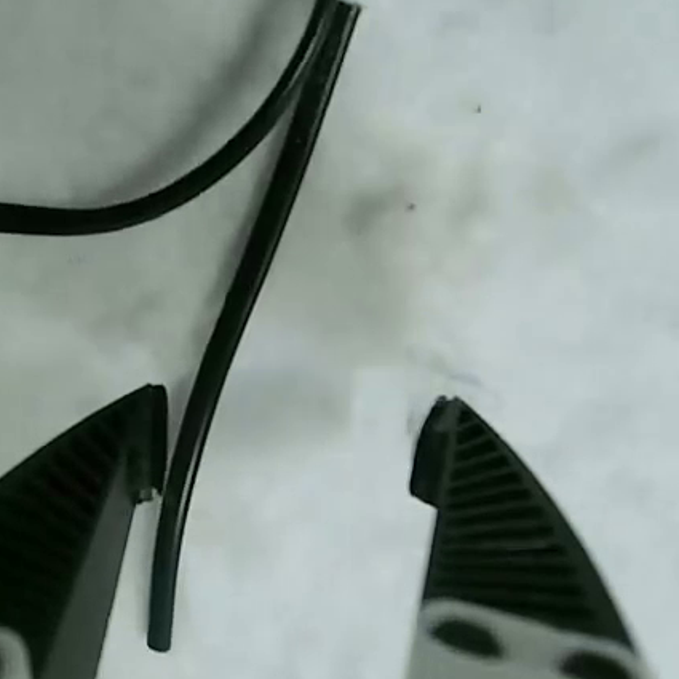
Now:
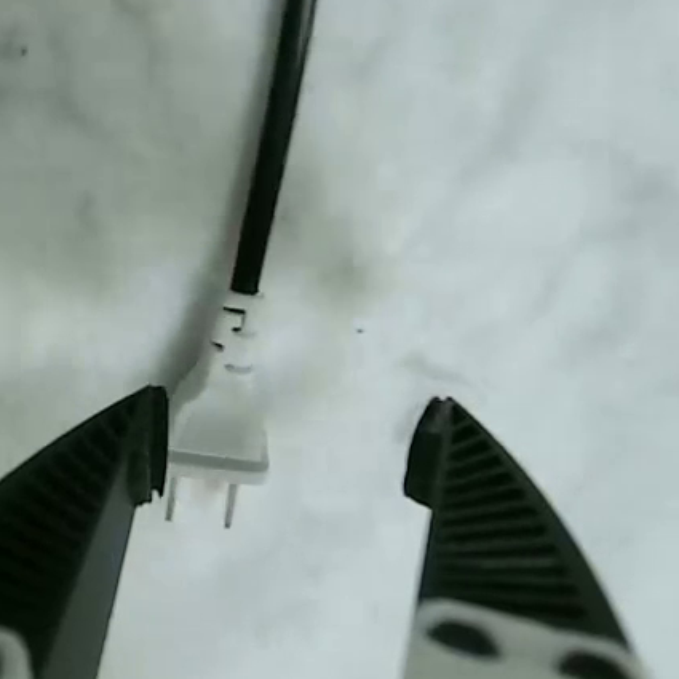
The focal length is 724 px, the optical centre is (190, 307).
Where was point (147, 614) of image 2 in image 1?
out of view
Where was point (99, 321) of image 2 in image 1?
[375, 479]
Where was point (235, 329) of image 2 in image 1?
hidden
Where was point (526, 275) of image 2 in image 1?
out of view
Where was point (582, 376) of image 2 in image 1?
out of view
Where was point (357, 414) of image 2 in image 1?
hidden
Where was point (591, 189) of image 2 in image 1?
out of view
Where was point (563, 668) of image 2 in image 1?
on the gripper
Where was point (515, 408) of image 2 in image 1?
out of view
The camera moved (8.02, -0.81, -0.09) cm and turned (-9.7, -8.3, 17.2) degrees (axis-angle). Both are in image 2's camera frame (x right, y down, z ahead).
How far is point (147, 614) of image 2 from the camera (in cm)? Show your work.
In image 1: out of view, so can't triangulate
Estimated depth ≈ 17.1 cm
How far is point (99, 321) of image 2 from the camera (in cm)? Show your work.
In image 1: (375, 479)
Lens distortion: small
Corrected for the turn = (375, 479) rotated by (9.7, 8.3, -17.2) degrees = (512, 281)
Shift in x = 512 − 99 = 413 px
Pixels from centre = 512 − 190 = 322 px
Depth = (focal length × move right − pixels from centre × move ahead) / shift = (724 × 8.02 − 322 × (-0.09)) / 413 = (5806.48 − (-28.98)) / 413 = 5835.46 / 413 = 14.1 cm
